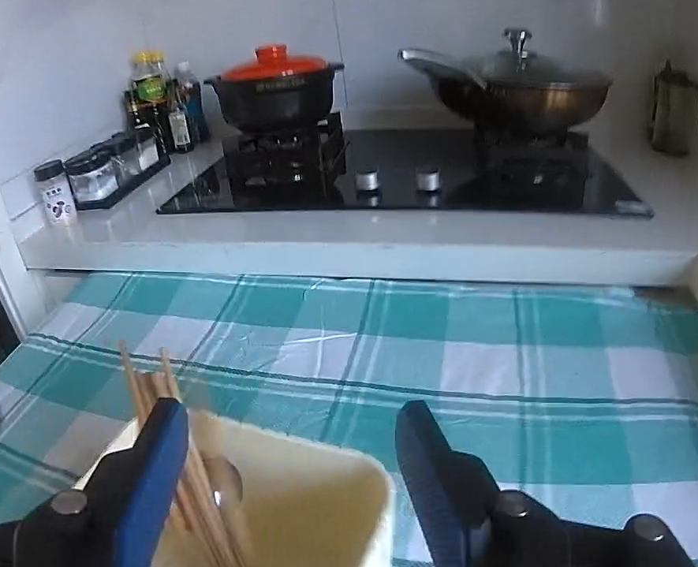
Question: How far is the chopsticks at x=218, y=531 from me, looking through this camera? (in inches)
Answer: 9.6 in

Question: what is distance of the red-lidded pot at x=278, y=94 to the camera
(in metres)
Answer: 0.749 m

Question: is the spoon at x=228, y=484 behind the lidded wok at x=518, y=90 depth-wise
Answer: No

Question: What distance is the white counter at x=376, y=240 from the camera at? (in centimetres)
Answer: 59.6 cm

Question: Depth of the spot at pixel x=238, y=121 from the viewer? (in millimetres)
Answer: 801 mm

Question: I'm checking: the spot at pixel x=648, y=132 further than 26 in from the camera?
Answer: Yes

